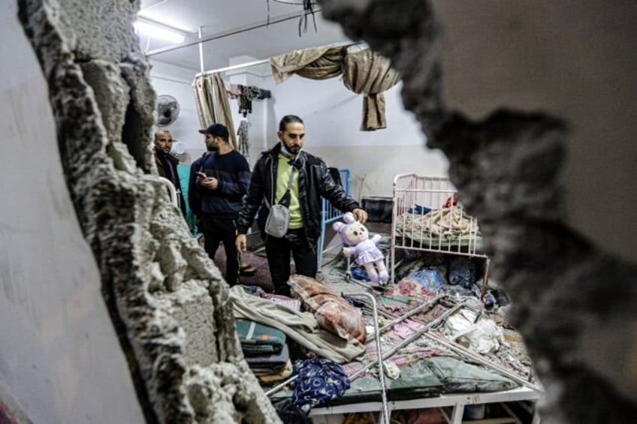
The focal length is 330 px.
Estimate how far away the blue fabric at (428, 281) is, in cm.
299.8
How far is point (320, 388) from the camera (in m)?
1.529
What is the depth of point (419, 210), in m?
3.512
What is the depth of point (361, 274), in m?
3.260
